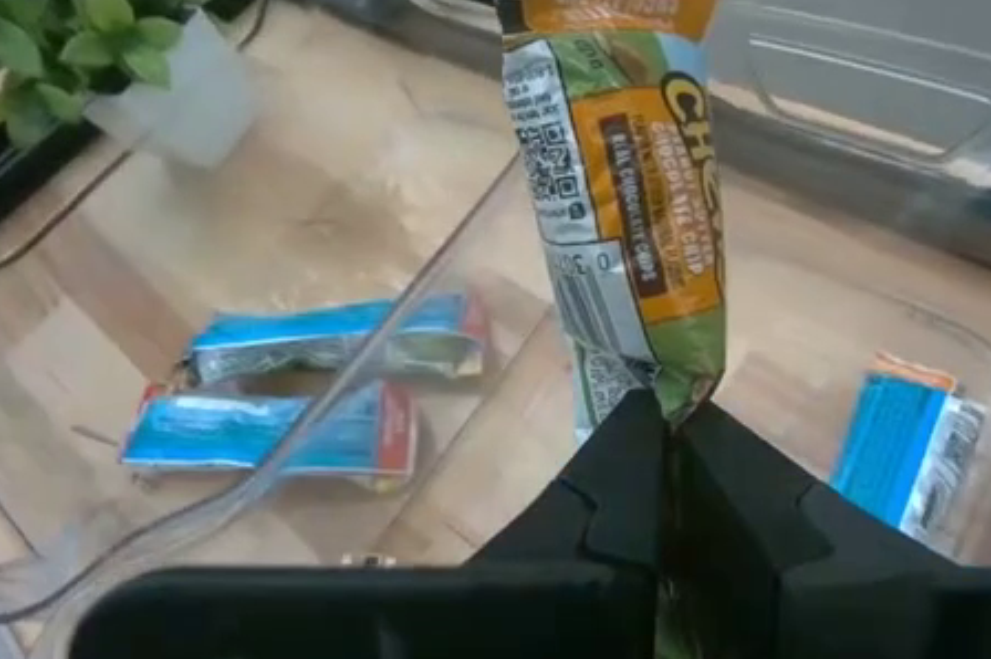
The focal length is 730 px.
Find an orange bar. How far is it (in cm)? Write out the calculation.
Position in the image: (624, 180)
Edge pixels: (527, 180), (717, 178)
Span in pixels = sqrt((717 - 527)**2 + (180 - 178)**2) = 190 px
True span ~ 2.6 cm
Depth = focal length * true span / span in pixels = 730 * 2.6 / 190 = 10.0 cm
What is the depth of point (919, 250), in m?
0.27
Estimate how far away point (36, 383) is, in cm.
34.9
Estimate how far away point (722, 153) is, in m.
0.31
